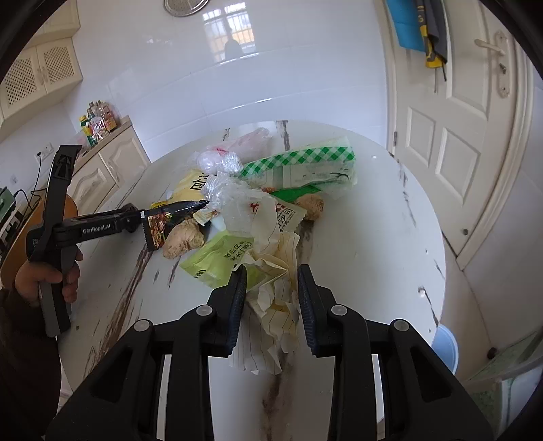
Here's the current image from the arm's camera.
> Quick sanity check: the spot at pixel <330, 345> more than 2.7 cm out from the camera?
yes
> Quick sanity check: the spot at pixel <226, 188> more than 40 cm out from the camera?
no
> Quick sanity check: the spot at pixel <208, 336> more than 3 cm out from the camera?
yes
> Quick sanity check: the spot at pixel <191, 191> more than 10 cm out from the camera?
yes
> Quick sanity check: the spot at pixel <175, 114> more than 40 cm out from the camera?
yes
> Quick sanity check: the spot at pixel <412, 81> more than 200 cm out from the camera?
no
